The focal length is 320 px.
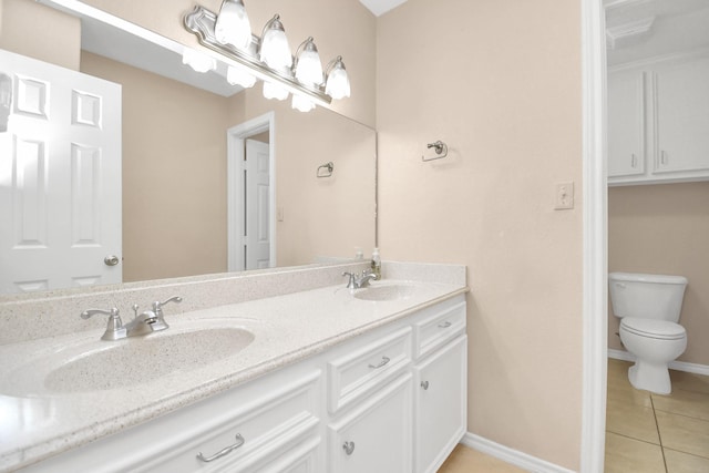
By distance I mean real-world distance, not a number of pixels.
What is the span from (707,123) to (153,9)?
11.0ft

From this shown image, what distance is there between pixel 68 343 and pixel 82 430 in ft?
1.45

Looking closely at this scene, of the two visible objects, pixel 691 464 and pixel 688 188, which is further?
pixel 688 188

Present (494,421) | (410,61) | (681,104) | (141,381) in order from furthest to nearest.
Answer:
(681,104) → (410,61) → (494,421) → (141,381)

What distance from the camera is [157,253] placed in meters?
1.05

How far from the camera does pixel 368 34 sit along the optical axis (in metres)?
1.96

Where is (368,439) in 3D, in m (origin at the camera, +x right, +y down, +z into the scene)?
(0.04, 0.62, 0.98)

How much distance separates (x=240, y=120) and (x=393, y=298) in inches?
43.1

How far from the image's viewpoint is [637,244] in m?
2.63

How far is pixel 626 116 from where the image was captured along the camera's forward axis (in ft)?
8.34

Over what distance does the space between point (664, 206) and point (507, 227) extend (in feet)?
6.54

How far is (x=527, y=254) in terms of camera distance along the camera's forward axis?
4.84 ft

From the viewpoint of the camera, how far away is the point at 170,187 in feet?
3.59

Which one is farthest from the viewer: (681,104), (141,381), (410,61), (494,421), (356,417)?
(681,104)

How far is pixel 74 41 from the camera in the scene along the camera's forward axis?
89 centimetres

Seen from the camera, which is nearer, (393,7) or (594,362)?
(594,362)

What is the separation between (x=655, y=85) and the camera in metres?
2.43

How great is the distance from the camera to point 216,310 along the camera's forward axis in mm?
1100

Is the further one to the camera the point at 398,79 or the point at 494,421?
the point at 398,79

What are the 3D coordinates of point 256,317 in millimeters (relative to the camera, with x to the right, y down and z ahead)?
(-311, 256, 1022)

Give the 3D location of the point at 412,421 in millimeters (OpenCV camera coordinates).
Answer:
(214, 681, 1188)

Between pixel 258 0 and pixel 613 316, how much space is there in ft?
11.1

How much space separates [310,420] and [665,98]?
328cm
